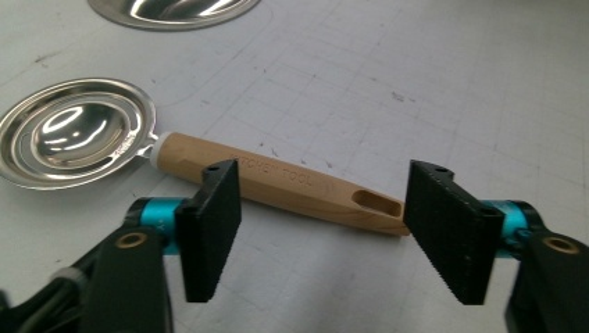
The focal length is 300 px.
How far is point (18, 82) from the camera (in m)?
0.180
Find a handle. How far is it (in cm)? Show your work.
Position in the image: (277, 183)
Opposite edges: (277, 206), (290, 164)
Size in the image = sqrt((290 - 277)^2 + (206 - 164)^2) = 44 px
True size: about 2.0 cm
Depth = focal length * true size / size in the image = 300 * 2.0 / 44 = 13.6 cm
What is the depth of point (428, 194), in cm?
8.5
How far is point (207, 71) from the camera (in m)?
0.197
